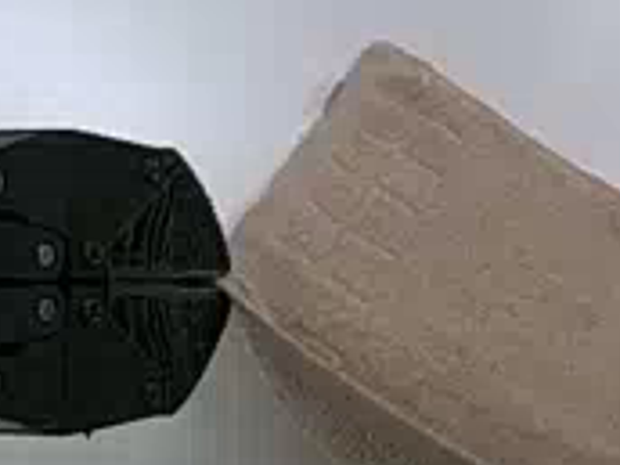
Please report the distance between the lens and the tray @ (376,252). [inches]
not in frame
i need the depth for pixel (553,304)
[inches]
around 14.8 inches
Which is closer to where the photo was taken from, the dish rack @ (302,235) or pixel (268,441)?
dish rack not visible
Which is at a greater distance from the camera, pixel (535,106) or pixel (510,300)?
pixel (535,106)
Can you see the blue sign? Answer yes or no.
no
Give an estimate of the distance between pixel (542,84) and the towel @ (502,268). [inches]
around 5.7 inches
